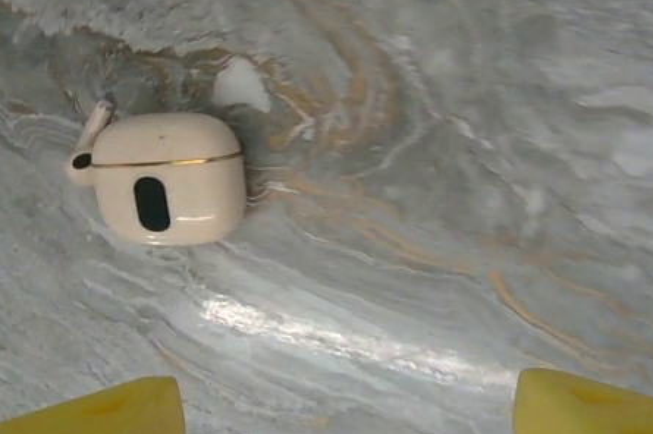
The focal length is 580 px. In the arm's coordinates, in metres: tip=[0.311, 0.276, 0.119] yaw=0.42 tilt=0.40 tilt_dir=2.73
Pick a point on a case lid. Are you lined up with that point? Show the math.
Case lid: at (169, 138)
Going straight down, the gripper lands at: (431, 244)
Gap right in the picture: about -0.080 m
Gap up in the picture: about 0.038 m
Picture right, in the arm's axes = (cos(yaw), sin(yaw)) = (cos(0.42), sin(0.42)) = (0.913, 0.408)
Picture up, in the arm's axes = (-sin(yaw), cos(yaw)) = (-0.408, 0.913)
Move = gap right * picture right + gap up * picture up = -0.080 * (0.913, 0.408) + 0.038 * (-0.408, 0.913) = (-0.089, 0.002) m
Goal = tip + move = (0.311, 0.276) + (-0.089, 0.002) = (0.222, 0.278) m
Length of the move = sqrt((-0.089)^2 + 0.002^2) = 0.089 m
Lined up (within 0.02 m)? 0.089 >= 0.02, so no
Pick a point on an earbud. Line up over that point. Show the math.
Earbud: at (81, 160)
Going straight down, the gripper lands at: (431, 244)
Gap right in the picture: about -0.122 m
Gap up in the picture: about 0.029 m
Picture right, in the arm's axes = (cos(yaw), sin(yaw)) = (cos(0.42), sin(0.42)) = (0.913, 0.408)
Picture up, in the arm's axes = (-sin(yaw), cos(yaw)) = (-0.408, 0.913)
Move = gap right * picture right + gap up * picture up = -0.122 * (0.913, 0.408) + 0.029 * (-0.408, 0.913) = (-0.123, -0.023) m
Goal = tip + move = (0.311, 0.276) + (-0.123, -0.023) = (0.188, 0.253) m
Length of the move = sqrt((-0.123)^2 + (-0.023)^2) = 0.125 m
Lined up before the move (within 0.02 m)? 0.125 >= 0.02, so no
